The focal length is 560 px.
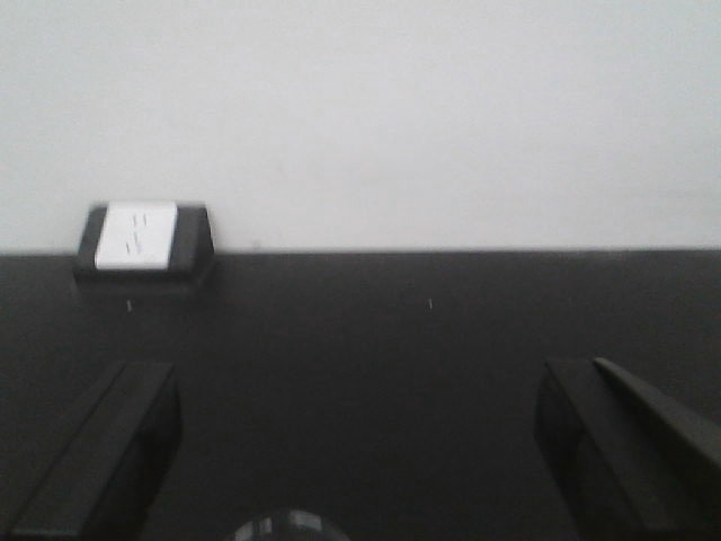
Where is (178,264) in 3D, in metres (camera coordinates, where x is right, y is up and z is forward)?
(-0.215, -0.014, 0.653)

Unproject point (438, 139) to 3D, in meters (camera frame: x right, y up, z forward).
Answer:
(0.091, 0.134, 0.658)

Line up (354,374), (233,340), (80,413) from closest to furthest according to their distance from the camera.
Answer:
(80,413), (354,374), (233,340)

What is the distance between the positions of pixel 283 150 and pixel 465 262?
0.26 m

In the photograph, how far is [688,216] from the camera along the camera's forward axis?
2.284ft

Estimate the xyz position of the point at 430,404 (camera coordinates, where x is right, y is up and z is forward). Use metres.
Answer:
(0.059, -0.129, 0.474)

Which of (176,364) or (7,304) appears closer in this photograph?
(176,364)

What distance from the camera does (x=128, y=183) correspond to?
0.69 metres

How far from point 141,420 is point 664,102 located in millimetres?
685

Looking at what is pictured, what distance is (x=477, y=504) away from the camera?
38.7 cm

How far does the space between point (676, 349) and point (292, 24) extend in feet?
1.67

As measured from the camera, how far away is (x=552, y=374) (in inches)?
4.23

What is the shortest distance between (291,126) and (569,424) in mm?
598

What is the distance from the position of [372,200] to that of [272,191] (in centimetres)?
12.6

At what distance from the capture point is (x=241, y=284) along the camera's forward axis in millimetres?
657

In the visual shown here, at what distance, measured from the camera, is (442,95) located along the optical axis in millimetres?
633

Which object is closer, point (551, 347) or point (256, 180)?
point (551, 347)

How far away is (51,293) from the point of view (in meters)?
0.65

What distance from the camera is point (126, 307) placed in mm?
619

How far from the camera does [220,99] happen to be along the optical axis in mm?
642

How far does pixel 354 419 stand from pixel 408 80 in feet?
1.23

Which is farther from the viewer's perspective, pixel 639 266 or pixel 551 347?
pixel 639 266

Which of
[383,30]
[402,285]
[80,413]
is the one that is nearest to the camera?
[80,413]
